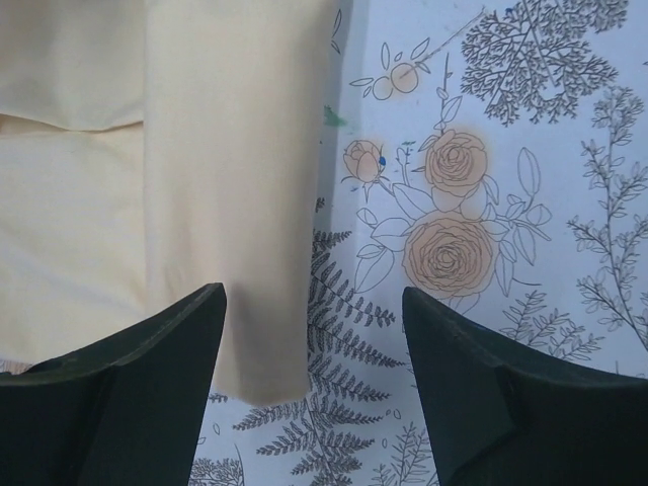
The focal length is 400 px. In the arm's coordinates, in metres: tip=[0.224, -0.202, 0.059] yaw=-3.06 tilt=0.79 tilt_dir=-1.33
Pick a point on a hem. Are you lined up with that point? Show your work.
Hem: at (253, 375)
Going straight down, the gripper lands at: (327, 276)
Offset right in the picture: about -0.032 m
Offset up in the picture: about -0.044 m
Picture right, in the arm's axes = (cos(yaw), sin(yaw)) = (cos(-3.06), sin(-3.06)) = (-0.997, -0.082)
Picture up, in the arm's axes = (-sin(yaw), cos(yaw)) = (0.082, -0.997)
Move = offset right * picture right + offset up * picture up = -0.032 * (-0.997, -0.082) + (-0.044) * (0.082, -0.997) = (0.028, 0.046) m
Goal = tip + move = (0.224, -0.202) + (0.028, 0.046) = (0.252, -0.156) m
Length of the move = sqrt(0.028^2 + 0.046^2) = 0.054 m
Lined up (within 0.02 m)? 0.054 >= 0.02, so no
